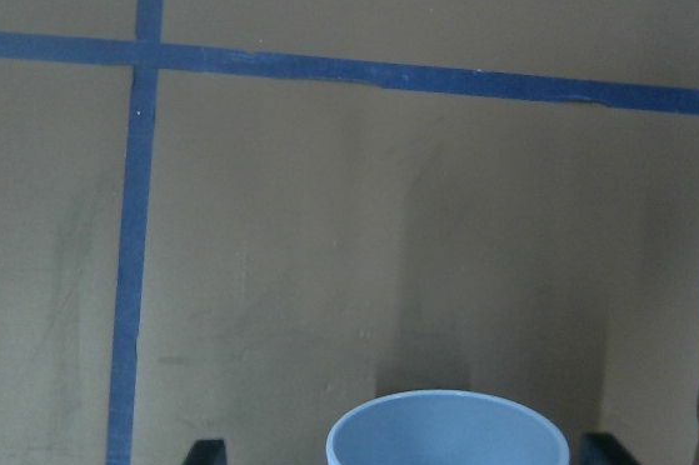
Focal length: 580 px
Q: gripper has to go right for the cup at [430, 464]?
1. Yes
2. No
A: 1
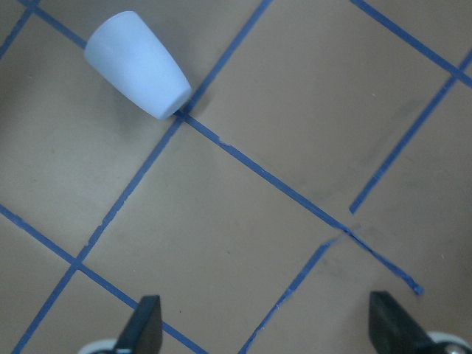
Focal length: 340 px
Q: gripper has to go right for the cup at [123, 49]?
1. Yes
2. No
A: 2
